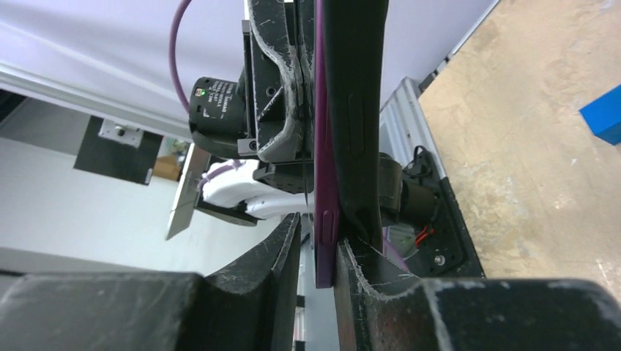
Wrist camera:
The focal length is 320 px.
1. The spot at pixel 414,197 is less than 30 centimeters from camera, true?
nope
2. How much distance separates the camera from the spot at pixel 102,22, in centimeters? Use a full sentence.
Relative to the camera, the spot at pixel 102,22 sits at a depth of 61.2 centimeters.
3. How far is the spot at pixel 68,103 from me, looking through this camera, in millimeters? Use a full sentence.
The distance between the lens and the spot at pixel 68,103 is 635 millimeters.
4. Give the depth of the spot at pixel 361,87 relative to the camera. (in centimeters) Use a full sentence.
The spot at pixel 361,87 sits 7.3 centimeters from the camera.
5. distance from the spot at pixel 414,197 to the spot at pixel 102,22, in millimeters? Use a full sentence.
The real-world distance between the spot at pixel 414,197 and the spot at pixel 102,22 is approximately 668 millimeters.
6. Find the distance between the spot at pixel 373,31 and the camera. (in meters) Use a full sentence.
From the lens, the spot at pixel 373,31 is about 0.068 meters away.
